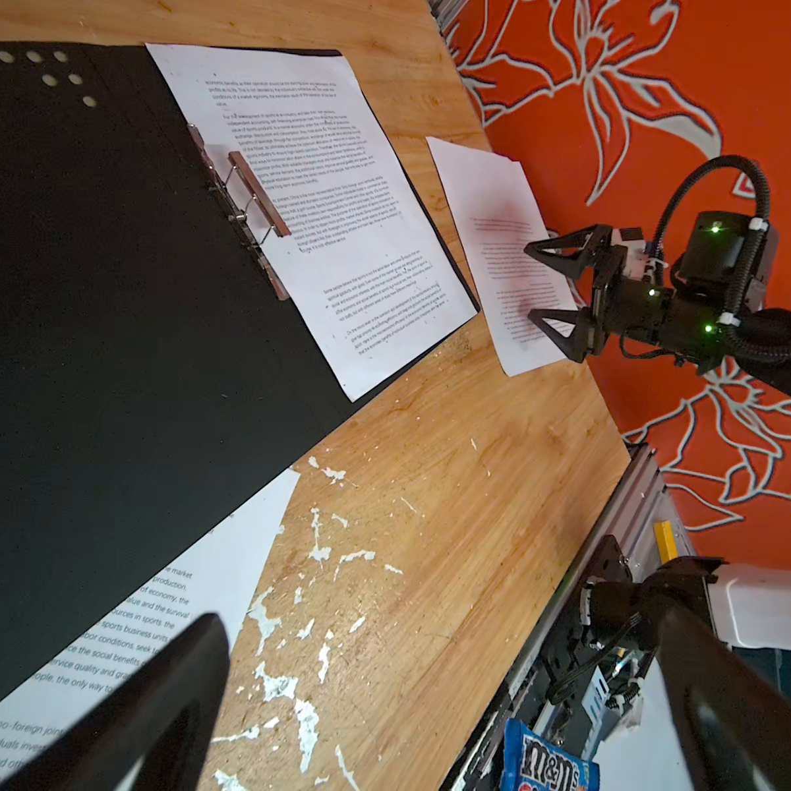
Input: my fingertips and the black folder at column 64, row 377: how far apart? (in meters)
Output: 0.273m
